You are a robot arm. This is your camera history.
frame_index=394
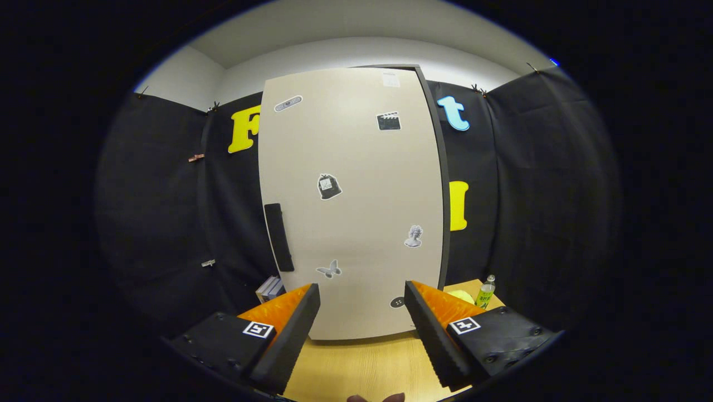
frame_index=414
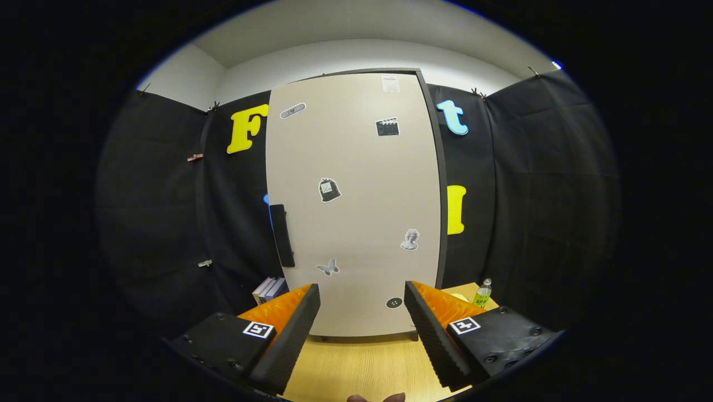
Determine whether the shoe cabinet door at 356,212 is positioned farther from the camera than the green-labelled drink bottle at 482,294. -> No
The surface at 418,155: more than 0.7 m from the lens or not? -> No
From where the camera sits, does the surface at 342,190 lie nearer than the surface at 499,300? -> Yes
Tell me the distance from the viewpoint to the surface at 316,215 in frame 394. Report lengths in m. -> 0.323
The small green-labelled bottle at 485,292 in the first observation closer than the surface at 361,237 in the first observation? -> No
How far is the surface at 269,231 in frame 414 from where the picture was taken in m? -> 0.787
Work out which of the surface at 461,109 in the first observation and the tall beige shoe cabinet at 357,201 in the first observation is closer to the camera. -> tall beige shoe cabinet at 357,201 in the first observation
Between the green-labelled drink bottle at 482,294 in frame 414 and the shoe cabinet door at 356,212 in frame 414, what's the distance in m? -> 0.582
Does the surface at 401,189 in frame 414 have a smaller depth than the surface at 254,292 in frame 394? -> Yes
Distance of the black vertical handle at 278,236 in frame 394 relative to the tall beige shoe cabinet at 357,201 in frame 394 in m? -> 0.169
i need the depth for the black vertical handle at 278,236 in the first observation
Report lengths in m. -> 0.316
